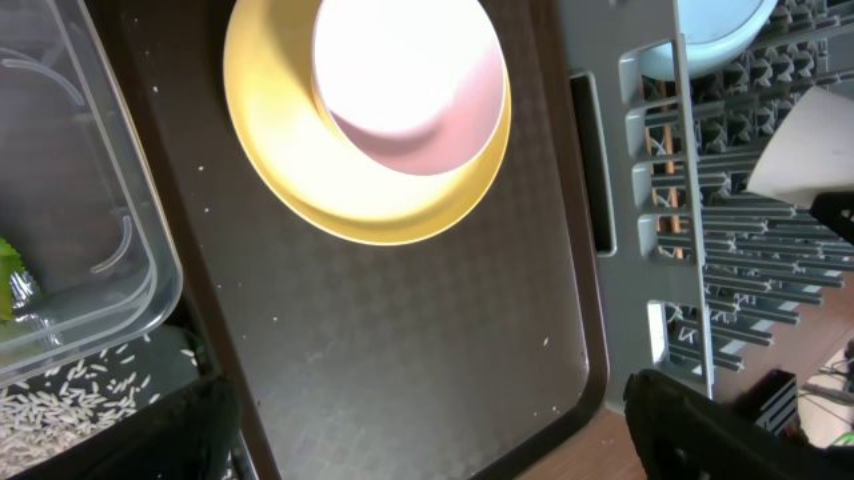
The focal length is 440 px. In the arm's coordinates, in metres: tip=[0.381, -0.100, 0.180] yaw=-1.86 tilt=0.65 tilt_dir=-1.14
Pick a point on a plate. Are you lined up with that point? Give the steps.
Plate: at (378, 206)
Spot straight below the gripper: (270, 283)
Offset right in the image ≈ 0.066 m
Offset up in the image ≈ 0.048 m
Image right, in the arm's axes = (cos(yaw), sin(yaw)) = (cos(-1.86), sin(-1.86)) = (-0.285, -0.958)
Image up, in the arm's axes = (-sin(yaw), cos(yaw)) = (0.958, -0.285)
Move = offset right × image right + offset up × image up = 0.066 × (-0.285, -0.958) + 0.048 × (0.958, -0.285) = (0.027, -0.077) m
Target = tip + move = (0.381, -0.100) + (0.027, -0.077) = (0.408, -0.177) m
Distance to move = √(0.027² + (-0.077)²) = 0.082 m
Lined up (within 0.02 m)? 0.082 ≥ 0.02, so no
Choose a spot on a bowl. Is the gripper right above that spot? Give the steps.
Bowl: at (407, 59)
Spot straight below the gripper: (270, 283)
Offset right in the image ≈ 0.083 m
Offset up in the image ≈ 0.144 m
Image right, in the arm's axes = (cos(yaw), sin(yaw)) = (cos(-1.86), sin(-1.86)) = (-0.285, -0.958)
Image up, in the arm's axes = (-sin(yaw), cos(yaw)) = (0.958, -0.285)
Move = offset right × image right + offset up × image up = 0.083 × (-0.285, -0.958) + 0.144 × (0.958, -0.285) = (0.114, -0.121) m
Target = tip + move = (0.381, -0.100) + (0.114, -0.121) = (0.495, -0.221) m
Distance to move = √(0.114² + (-0.121)²) = 0.166 m
Lined up (within 0.02 m)? 0.166 ≥ 0.02, so no
